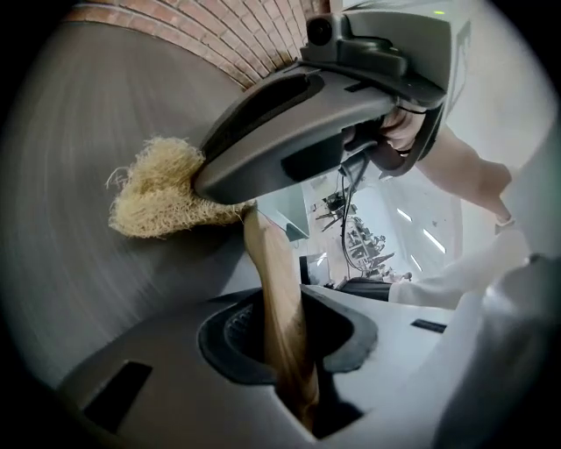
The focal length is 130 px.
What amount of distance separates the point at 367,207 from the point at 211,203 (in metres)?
4.115

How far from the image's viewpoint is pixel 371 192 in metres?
3.462

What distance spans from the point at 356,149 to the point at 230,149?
3.30 inches

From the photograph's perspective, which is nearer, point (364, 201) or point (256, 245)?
point (256, 245)

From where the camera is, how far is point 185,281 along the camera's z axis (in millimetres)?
69

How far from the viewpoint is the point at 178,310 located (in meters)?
0.056

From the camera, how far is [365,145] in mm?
79

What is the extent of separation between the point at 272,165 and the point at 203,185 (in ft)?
0.133

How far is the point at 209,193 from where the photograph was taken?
72 millimetres

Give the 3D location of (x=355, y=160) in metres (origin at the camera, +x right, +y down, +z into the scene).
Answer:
(0.068, -0.057, 0.108)

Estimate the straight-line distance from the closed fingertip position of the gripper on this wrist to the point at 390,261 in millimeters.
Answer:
4402

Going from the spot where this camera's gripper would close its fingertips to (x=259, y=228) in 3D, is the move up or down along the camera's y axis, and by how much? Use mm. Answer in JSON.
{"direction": "up", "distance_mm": 50}

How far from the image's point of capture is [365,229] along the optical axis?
3279 millimetres

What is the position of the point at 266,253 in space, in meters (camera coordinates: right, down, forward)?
(-0.008, 0.016, 0.065)

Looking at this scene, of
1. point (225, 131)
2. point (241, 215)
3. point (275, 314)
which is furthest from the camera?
point (241, 215)

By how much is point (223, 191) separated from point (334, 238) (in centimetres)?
341.8

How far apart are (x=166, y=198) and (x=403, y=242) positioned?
15.798 ft

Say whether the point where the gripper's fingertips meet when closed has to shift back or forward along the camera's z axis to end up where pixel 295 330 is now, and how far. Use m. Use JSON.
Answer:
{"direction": "back", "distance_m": 0.059}

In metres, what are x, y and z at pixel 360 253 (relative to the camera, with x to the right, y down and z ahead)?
(2.112, 0.831, 3.233)

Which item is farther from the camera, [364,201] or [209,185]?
[364,201]

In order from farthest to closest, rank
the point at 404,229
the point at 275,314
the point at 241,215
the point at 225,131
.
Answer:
the point at 404,229 > the point at 241,215 > the point at 225,131 > the point at 275,314

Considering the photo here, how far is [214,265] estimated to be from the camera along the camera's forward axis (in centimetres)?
9.1

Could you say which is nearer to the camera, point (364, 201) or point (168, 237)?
point (168, 237)

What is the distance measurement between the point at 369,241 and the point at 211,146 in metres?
4.020

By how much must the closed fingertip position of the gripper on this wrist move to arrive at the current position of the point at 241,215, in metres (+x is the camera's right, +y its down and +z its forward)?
(-0.038, -0.059, -0.014)

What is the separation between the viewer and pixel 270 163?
2.51 inches

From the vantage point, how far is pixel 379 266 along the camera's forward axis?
10.196 feet
